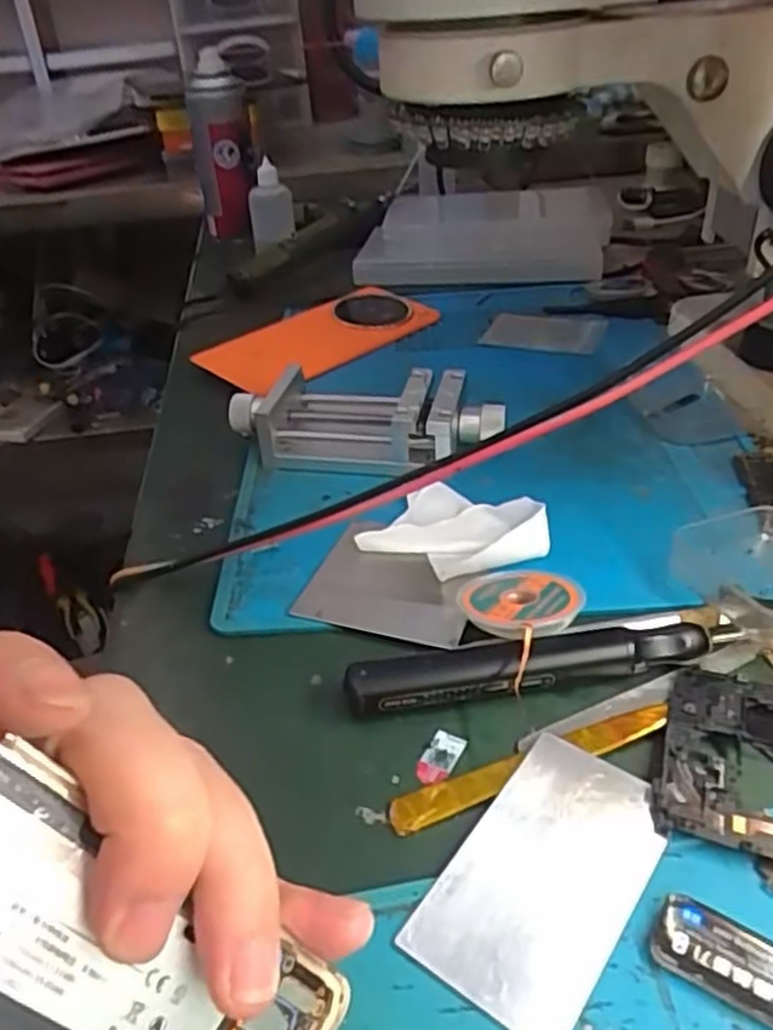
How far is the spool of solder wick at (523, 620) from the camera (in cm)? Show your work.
Opposite edges: (583, 591), (510, 686)
True size across the view ≈ 4.4 cm
Size in pixels = √((583 - 510)² + (686 - 591)²) = 120 px
Focal length ≈ 790 px
Distance from the camera = focal length × true size / size in pixels = 790 × 4.4 / 120 = 29.0 cm
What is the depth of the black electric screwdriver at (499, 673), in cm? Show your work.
Opposite edges: (344, 691), (709, 643)
True size across the view ≈ 12.5 cm
Size in pixels = √((709 - 344)² + (691 - 643)²) = 368 px
Distance from the camera = focal length × true size / size in pixels = 790 × 12.5 / 368 = 26.8 cm
